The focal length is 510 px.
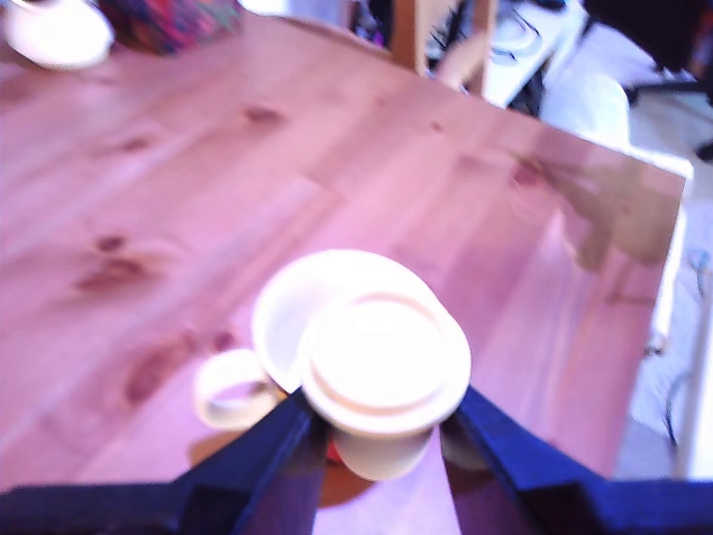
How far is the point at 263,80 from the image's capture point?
49.4 cm

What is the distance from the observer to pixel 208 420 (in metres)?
0.227

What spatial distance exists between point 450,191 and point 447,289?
4.03 inches

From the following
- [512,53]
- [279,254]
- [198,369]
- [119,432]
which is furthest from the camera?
[512,53]

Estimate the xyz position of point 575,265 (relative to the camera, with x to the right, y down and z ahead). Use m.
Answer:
(0.156, -0.001, 0.367)

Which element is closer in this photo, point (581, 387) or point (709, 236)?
point (581, 387)

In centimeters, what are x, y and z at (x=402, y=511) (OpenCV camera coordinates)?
(2.2, 11.8, 24.8)

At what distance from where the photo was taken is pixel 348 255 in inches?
9.69

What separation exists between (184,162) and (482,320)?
0.257 meters

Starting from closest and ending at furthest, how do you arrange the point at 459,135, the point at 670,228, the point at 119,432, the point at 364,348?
the point at 364,348 < the point at 119,432 < the point at 670,228 < the point at 459,135

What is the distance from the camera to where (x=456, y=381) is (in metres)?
0.098

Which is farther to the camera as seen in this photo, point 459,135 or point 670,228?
point 459,135

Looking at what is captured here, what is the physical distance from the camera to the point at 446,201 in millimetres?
400

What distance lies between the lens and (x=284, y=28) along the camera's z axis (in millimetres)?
566

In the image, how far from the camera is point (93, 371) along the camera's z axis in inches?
11.06

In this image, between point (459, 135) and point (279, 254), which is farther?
point (459, 135)

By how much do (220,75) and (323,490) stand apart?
39.6 cm

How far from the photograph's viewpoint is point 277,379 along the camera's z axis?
199 mm

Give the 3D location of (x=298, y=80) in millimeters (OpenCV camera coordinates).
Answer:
(-57, -183, 500)

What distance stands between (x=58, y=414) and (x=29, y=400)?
0.018 meters

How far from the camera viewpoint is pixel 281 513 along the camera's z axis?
0.090 m

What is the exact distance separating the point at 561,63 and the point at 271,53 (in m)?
1.782

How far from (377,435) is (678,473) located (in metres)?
0.263
